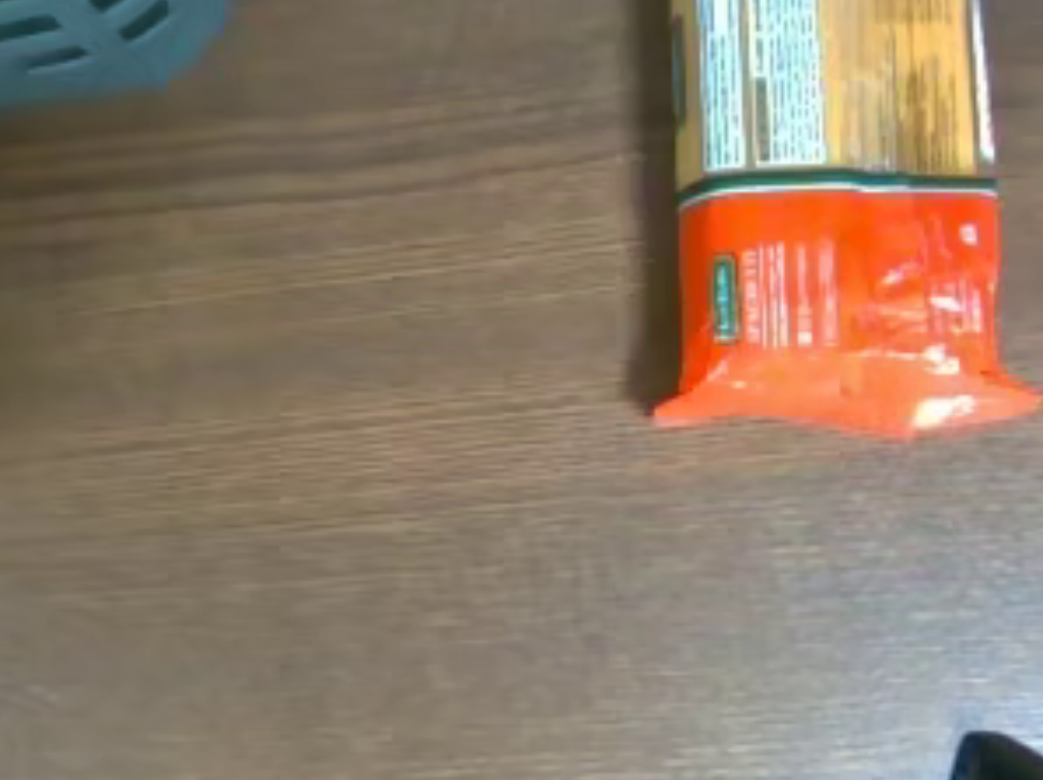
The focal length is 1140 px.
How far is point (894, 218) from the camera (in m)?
0.304
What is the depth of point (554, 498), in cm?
33.7
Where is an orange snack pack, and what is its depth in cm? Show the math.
Position in the image: (838, 194)
Endpoints: (682, 87), (986, 92)
Size in the image = √((986 - 682)² + (92 - 87)²) = 304 px
Real size ≈ 8.5 cm
Depth = focal length · real size / size in the image = 1140 · 8.5 / 304 = 31.9 cm
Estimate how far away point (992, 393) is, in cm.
30.4
